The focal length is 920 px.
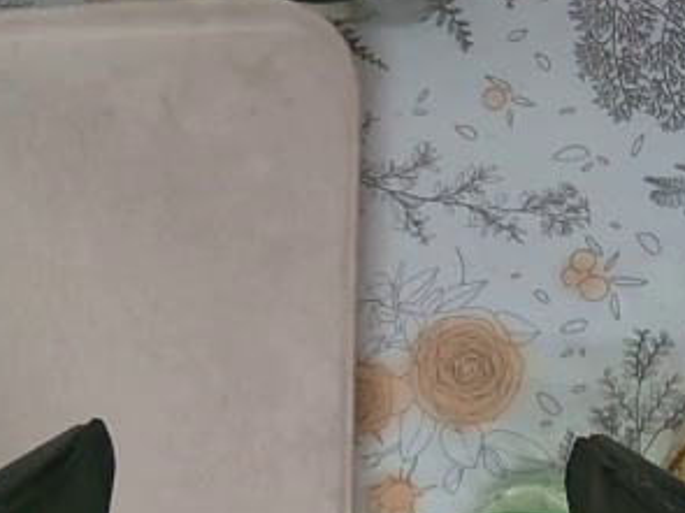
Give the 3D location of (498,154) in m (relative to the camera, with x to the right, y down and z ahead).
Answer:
(0.053, -0.034, 0.312)

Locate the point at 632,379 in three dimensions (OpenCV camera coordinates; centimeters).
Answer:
(9.7, 4.1, 30.1)

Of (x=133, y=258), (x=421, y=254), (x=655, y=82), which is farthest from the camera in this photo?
(x=133, y=258)

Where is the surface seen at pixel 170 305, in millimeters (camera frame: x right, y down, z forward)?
(-65, 19, 345)

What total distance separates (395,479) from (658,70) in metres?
0.164

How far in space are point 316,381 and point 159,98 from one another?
120mm

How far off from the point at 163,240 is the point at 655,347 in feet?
0.591

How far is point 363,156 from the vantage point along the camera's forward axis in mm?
325

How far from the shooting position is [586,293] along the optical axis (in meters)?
0.305

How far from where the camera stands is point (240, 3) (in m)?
0.328

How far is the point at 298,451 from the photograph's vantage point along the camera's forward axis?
0.332 meters

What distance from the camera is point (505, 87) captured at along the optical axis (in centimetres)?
31.1

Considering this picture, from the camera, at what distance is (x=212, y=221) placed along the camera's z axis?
33.9 centimetres

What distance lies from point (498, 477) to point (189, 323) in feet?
0.415

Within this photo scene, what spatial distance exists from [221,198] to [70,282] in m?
0.072

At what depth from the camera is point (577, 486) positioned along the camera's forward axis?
141 mm

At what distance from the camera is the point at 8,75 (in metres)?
0.362

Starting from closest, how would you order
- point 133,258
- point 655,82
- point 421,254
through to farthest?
point 655,82
point 421,254
point 133,258

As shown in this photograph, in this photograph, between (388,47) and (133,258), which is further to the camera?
(133,258)

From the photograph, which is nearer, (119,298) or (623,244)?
(623,244)

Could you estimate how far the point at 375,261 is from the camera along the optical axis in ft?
1.067

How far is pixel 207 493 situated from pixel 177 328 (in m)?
0.064

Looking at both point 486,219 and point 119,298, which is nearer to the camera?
point 486,219
